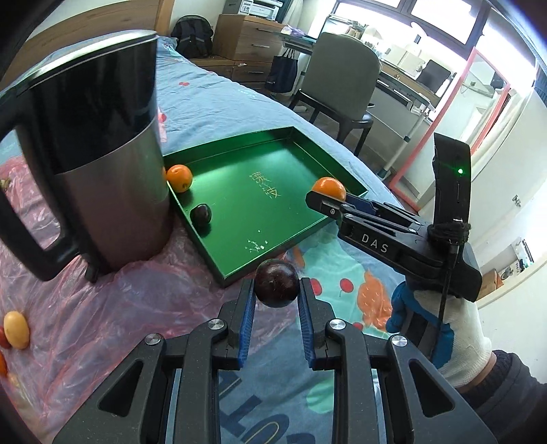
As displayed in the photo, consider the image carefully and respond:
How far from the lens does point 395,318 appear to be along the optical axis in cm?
16.2

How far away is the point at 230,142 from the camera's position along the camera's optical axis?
35.0 centimetres

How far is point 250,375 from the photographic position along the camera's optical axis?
0.585 feet

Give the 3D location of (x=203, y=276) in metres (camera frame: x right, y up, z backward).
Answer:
(-0.080, -0.052, -0.223)

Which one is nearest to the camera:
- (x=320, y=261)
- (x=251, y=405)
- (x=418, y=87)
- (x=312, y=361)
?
(x=312, y=361)

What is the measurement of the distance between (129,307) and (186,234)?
117mm

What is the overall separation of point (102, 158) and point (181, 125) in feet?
1.080

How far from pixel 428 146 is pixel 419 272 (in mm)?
1734

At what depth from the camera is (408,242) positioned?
0.385ft

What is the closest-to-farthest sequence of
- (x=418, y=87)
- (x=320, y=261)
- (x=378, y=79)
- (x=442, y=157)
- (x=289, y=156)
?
1. (x=442, y=157)
2. (x=320, y=261)
3. (x=289, y=156)
4. (x=378, y=79)
5. (x=418, y=87)

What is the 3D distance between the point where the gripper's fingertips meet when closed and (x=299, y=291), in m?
0.025

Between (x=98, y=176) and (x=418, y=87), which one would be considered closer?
(x=98, y=176)

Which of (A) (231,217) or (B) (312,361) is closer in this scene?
(B) (312,361)

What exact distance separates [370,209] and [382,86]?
1078mm

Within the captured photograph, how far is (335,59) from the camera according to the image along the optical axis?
0.782 meters

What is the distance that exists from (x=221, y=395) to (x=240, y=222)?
0.217 m

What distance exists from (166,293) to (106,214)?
102 mm

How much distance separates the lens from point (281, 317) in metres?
0.217

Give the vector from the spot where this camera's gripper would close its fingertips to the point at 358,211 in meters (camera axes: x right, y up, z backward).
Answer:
(0.068, 0.050, -0.031)

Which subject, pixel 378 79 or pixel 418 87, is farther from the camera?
pixel 418 87

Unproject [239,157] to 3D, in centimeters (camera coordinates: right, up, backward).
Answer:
(-6.4, 13.1, -35.9)

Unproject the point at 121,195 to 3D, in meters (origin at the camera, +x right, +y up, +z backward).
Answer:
(-0.129, 0.030, -0.141)

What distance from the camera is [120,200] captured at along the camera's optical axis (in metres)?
0.143

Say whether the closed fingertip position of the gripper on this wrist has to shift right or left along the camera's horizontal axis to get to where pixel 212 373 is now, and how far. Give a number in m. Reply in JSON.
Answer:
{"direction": "left", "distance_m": 0.020}

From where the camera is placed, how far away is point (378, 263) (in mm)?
303

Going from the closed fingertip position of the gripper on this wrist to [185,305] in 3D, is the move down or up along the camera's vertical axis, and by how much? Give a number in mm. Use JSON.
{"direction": "down", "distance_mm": 42}

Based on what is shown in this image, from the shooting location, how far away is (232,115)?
44.6cm
